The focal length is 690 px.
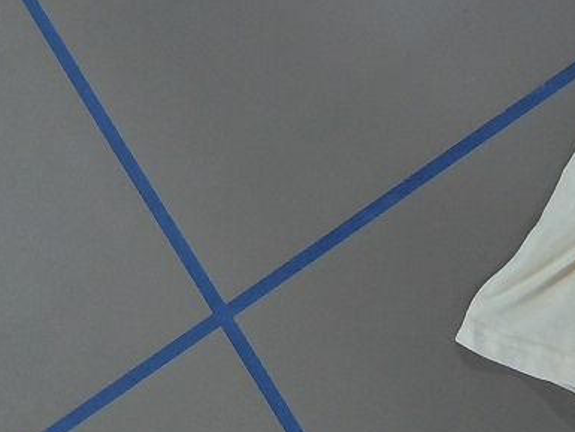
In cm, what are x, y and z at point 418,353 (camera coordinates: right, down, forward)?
(8.6, 9.0, 45.2)

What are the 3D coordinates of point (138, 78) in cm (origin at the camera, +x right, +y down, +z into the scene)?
(-10.8, -10.0, 51.6)

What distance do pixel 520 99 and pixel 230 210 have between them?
0.702 ft

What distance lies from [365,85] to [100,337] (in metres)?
0.25

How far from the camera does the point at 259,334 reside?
1.554 ft

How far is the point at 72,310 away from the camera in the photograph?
0.50 m

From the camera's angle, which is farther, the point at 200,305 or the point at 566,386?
the point at 200,305

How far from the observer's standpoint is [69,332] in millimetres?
499

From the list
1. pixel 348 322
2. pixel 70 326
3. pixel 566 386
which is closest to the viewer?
pixel 566 386

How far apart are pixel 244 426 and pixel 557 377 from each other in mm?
205

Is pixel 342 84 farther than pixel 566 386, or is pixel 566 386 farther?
pixel 342 84

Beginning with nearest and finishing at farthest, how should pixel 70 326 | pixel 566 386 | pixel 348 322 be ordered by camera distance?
pixel 566 386
pixel 348 322
pixel 70 326

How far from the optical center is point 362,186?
0.47m

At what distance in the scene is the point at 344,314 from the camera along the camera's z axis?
46.5cm

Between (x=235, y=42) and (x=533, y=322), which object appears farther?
(x=235, y=42)

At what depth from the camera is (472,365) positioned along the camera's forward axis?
445mm

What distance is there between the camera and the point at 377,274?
464 millimetres

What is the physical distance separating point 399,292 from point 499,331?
69 millimetres

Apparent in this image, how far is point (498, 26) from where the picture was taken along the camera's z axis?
0.47 meters

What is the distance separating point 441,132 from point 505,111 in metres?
0.05

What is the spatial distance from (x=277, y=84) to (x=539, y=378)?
0.27 metres

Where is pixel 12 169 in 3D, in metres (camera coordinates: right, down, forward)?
(-0.198, -0.034, 0.524)

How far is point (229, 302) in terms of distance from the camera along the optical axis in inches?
18.91
